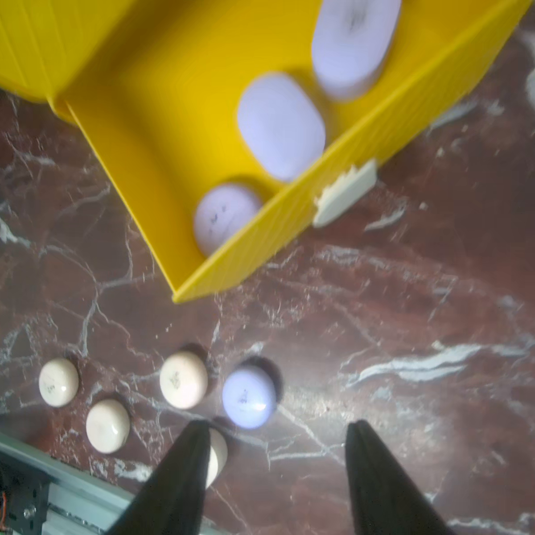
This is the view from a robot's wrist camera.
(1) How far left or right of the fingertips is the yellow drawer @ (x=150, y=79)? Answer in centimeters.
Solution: For the yellow drawer @ (x=150, y=79): 9.2 cm to the left.
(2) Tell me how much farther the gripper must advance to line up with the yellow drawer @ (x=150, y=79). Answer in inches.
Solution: Looks like 7.3 in.
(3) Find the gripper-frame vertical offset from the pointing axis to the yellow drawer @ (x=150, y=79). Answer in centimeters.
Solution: For the arm to point straight at the yellow drawer @ (x=150, y=79), its up/down shift in the gripper's own frame is 10.2 cm up.
